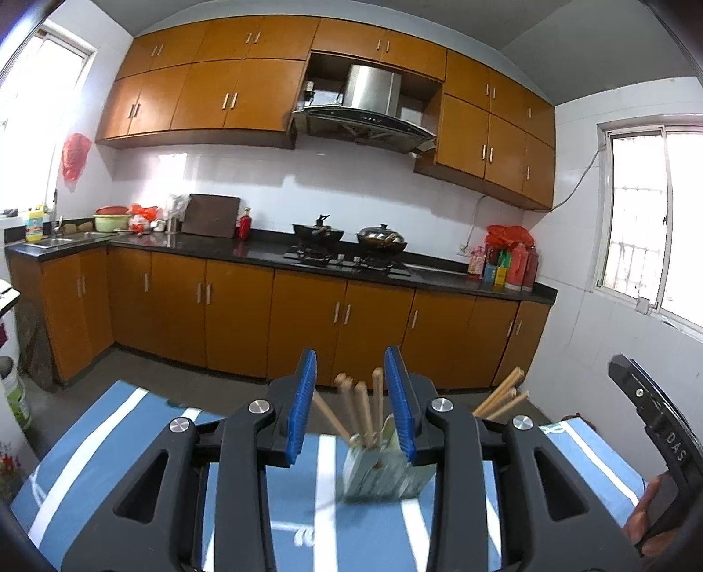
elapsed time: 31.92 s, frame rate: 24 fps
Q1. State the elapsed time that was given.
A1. 31.92 s

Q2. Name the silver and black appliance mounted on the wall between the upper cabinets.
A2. A range hood

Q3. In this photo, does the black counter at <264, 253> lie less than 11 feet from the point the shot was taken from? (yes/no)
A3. yes

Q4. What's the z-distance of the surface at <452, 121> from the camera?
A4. 4.7 feet

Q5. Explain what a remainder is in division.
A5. A remainder is the amount left over when one whole number does not divide evenly into another.

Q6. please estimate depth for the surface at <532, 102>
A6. 4.7 feet

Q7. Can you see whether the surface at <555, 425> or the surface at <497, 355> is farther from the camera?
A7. the surface at <497, 355>

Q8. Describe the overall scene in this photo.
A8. This is a kitchen with orange-brown cabinets above and below a dark countertop, with pans on a gas stove under a range hood. In the foreground, black gripper fingers with blue pads reach over a blue and white striped surface. A pale container holding wooden sticks stands on that surface, and there are bright windows on both sides.

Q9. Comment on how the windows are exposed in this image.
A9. The windows are overexposed and look mostly washed out to white.

